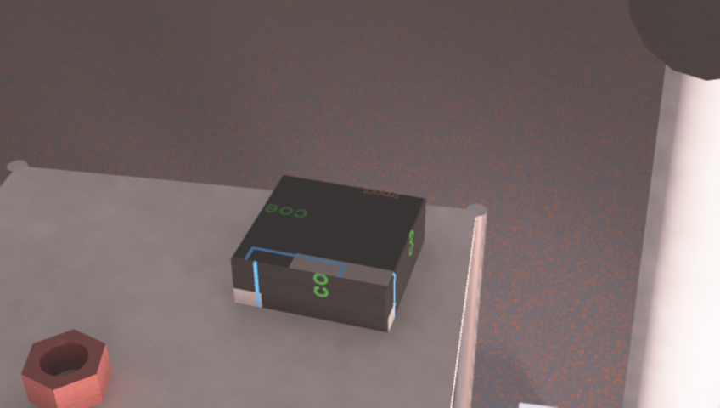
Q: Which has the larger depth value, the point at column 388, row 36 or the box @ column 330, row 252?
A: point at column 388, row 36
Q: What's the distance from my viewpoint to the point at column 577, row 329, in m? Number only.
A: 1.40
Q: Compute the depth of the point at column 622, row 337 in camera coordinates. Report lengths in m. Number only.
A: 1.38
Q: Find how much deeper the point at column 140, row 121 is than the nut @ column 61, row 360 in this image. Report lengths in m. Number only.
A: 1.39
